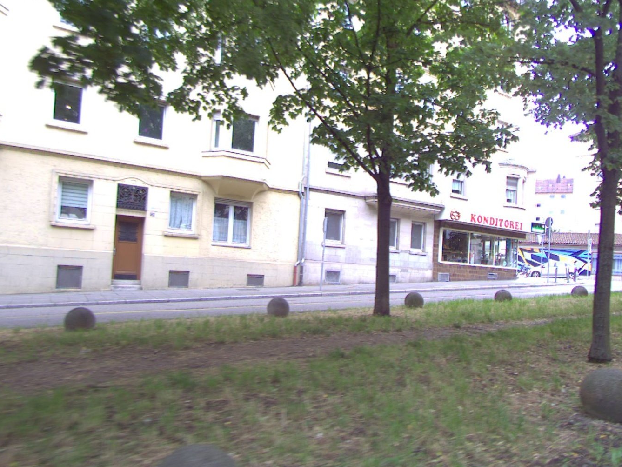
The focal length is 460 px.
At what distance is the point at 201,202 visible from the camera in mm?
18380

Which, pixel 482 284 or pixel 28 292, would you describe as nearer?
pixel 28 292

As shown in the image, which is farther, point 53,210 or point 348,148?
point 53,210

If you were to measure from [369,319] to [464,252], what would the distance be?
19747 mm

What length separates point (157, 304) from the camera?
41.9 feet

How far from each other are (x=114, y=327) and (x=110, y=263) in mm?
10699

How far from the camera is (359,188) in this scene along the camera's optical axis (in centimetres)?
2253

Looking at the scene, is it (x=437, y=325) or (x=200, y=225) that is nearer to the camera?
(x=437, y=325)

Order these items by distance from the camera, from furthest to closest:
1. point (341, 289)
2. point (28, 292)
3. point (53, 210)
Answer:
point (341, 289), point (53, 210), point (28, 292)

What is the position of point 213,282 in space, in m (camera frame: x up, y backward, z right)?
(-1.92, -18.48, -3.94)

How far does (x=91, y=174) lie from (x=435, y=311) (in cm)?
1283

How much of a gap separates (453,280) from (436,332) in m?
16.5

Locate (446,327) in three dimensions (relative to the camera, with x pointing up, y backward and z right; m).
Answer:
(-1.66, -8.36, 2.49)

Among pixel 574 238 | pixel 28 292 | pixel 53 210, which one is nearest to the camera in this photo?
pixel 28 292

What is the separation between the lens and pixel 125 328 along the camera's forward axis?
7174mm

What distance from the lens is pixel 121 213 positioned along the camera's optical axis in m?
17.2

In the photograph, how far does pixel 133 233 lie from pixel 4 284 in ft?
14.6

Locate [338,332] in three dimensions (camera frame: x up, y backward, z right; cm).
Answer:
(-159, -759, 45)

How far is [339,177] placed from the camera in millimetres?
21887

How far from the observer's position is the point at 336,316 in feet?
28.4

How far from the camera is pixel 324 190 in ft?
70.3

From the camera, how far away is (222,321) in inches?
324

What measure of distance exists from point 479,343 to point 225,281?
13509 mm
